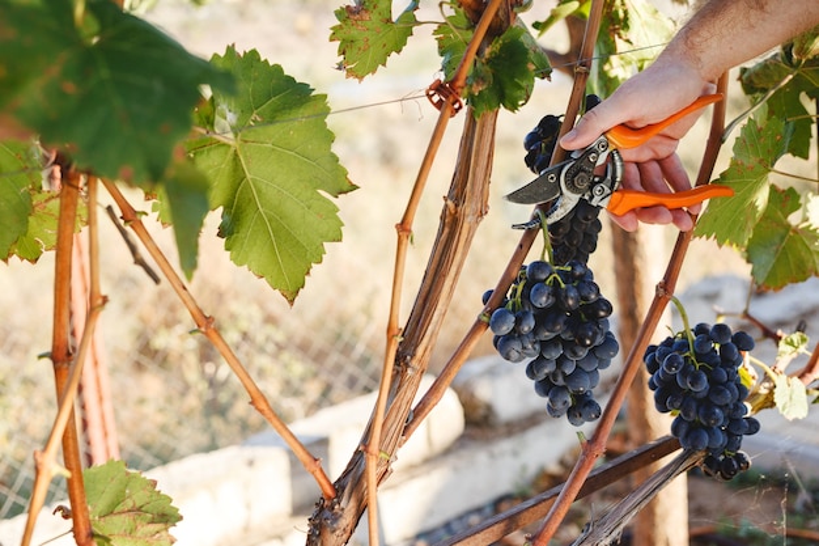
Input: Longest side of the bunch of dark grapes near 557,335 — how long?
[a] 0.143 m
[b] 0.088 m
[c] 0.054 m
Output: [a] 0.143 m
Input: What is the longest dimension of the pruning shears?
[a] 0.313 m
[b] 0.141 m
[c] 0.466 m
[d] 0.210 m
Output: [d] 0.210 m
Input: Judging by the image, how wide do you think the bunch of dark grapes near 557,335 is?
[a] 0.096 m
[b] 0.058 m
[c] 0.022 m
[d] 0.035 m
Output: [a] 0.096 m
